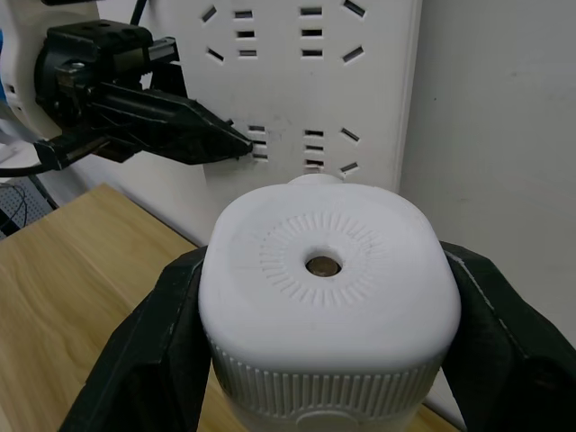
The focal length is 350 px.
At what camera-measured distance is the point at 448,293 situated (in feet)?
0.23

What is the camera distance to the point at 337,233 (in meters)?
0.09

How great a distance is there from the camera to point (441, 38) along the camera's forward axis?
0.13m

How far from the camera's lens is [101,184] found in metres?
0.59

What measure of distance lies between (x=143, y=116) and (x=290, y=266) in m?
0.11

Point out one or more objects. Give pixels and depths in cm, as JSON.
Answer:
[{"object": "mosquito repellent heater", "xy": [328, 289], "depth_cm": 7.2}]

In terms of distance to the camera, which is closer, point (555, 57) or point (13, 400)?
point (555, 57)

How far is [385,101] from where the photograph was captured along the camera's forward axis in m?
0.12

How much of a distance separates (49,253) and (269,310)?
52.1cm

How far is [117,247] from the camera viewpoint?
1.537ft

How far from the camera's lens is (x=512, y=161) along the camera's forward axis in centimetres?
14.3

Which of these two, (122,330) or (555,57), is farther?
(555,57)

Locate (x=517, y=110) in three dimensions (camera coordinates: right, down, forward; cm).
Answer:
(8.7, -4.1, 13.2)

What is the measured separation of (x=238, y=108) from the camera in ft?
0.50

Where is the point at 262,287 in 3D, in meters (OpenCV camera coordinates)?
(-0.005, 0.014, 0.071)

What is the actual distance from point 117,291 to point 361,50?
1.308 feet

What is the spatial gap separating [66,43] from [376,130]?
136 millimetres

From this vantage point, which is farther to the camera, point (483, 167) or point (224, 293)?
point (483, 167)
